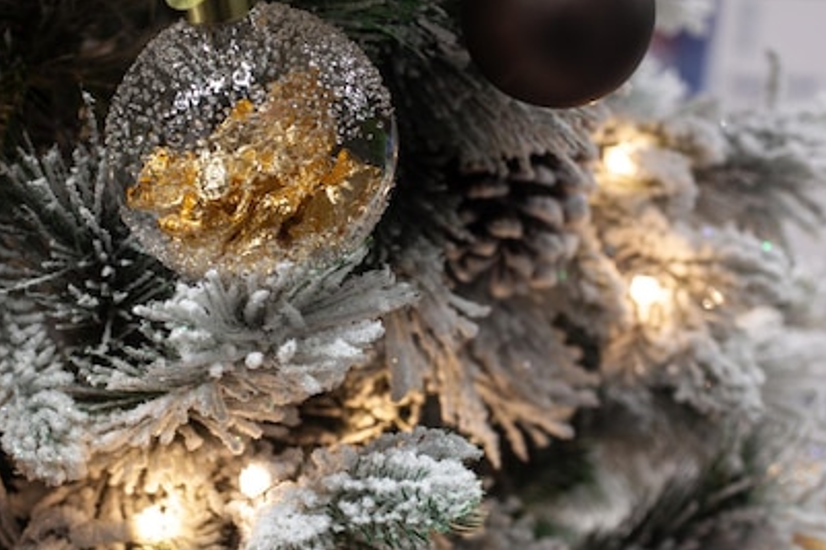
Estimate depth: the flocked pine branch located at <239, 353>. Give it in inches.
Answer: Roughly 22.0 inches from the viewpoint.
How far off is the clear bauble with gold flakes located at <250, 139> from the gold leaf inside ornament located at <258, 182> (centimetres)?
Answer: Close to 1.2 centimetres.
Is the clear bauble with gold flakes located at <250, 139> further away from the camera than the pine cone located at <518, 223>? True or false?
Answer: False
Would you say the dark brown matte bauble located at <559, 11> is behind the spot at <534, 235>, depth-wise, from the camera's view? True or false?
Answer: False
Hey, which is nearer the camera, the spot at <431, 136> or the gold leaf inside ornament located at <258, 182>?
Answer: The gold leaf inside ornament located at <258, 182> is closest.
